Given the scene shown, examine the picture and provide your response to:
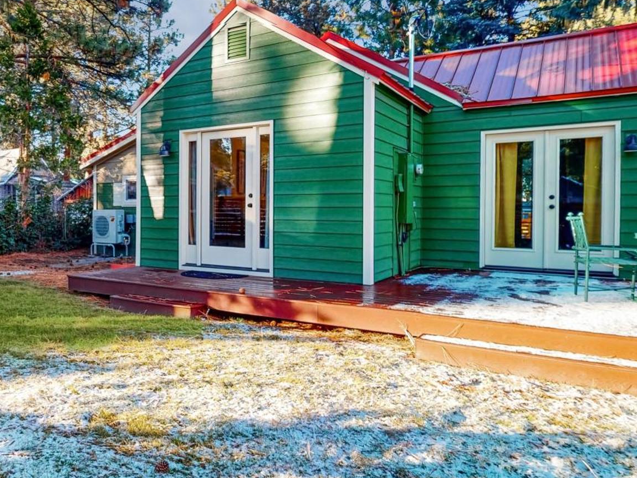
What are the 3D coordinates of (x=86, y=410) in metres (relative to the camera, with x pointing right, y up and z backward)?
(-1.23, -0.90, -2.69)

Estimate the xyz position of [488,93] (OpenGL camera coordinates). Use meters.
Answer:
(2.42, 2.09, -6.66)

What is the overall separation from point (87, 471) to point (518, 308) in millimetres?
3402

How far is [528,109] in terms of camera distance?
6253mm

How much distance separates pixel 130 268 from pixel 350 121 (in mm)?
3834

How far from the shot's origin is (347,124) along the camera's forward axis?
532cm

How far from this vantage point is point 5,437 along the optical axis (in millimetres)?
2373

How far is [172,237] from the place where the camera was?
676 centimetres

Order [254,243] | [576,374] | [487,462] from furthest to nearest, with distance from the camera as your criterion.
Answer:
1. [254,243]
2. [576,374]
3. [487,462]

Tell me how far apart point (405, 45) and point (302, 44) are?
10.6 m

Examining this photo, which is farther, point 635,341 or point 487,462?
point 635,341

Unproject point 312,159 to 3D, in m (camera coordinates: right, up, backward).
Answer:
(-0.06, 0.94, -5.58)

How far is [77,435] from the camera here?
242 cm

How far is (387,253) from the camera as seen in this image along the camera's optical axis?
582 cm

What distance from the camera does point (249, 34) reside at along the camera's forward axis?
5.89 meters

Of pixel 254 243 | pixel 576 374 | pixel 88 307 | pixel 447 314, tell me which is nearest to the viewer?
pixel 576 374

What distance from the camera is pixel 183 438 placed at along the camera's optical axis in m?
2.42

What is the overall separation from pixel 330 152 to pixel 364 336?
2.17 m

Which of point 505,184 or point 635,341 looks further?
point 505,184

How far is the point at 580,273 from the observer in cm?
591

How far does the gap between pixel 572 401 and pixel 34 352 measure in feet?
11.9

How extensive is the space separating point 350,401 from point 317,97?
369 cm

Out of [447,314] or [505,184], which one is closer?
[447,314]
